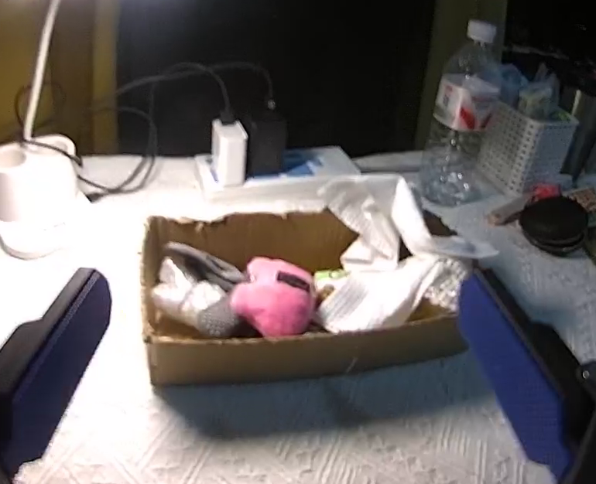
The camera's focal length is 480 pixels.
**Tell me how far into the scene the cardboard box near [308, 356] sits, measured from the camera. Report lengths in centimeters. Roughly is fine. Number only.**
32

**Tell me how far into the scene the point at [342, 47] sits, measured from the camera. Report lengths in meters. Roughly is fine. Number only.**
0.96

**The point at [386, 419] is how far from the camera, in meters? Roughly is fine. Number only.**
0.33

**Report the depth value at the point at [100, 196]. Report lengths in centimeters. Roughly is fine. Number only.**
49

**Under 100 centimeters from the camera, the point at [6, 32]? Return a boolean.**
true

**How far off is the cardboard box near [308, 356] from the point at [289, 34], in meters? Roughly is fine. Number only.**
0.75

